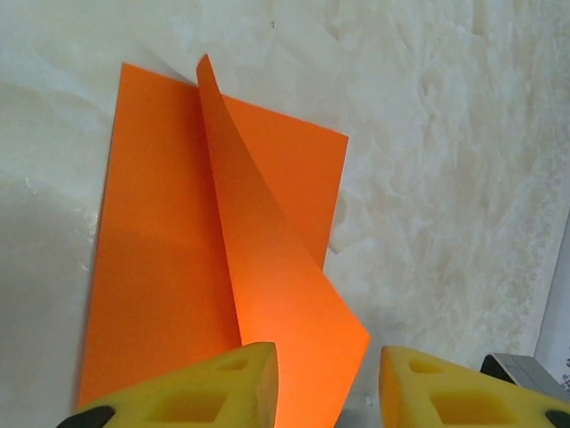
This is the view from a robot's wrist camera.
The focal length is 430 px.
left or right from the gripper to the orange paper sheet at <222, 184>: left
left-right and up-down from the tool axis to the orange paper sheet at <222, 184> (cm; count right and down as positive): (-3.3, -2.1)
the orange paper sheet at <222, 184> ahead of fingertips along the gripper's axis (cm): 5.3
